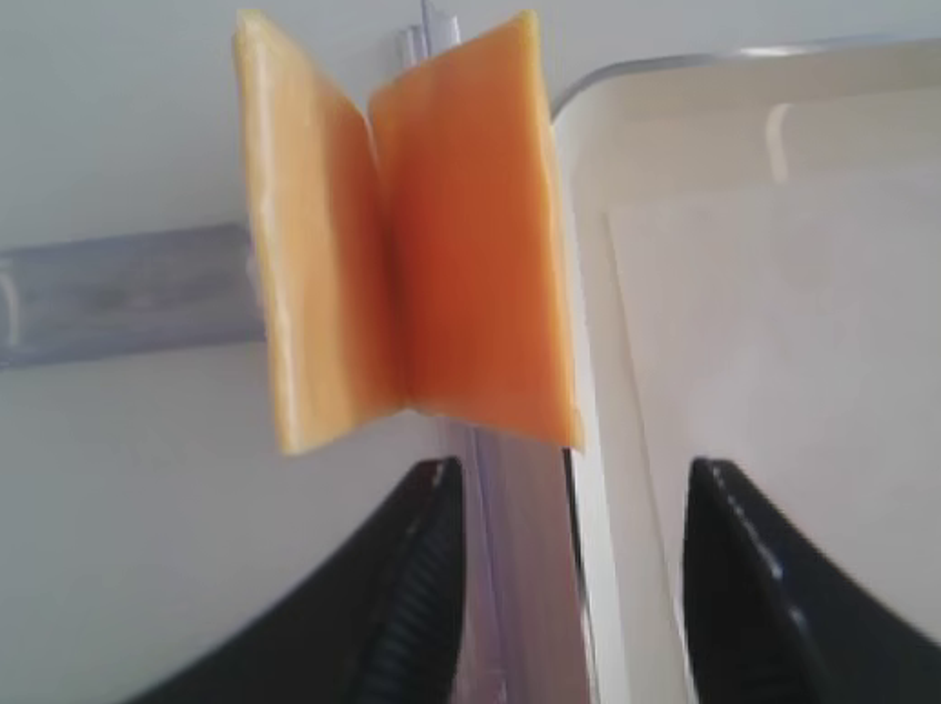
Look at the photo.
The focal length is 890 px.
Relative move from jaws to the cheese slice @ (x=317, y=221)? No need to be exact. Answer: left 5 centimeters, up 2 centimeters, forward 7 centimeters
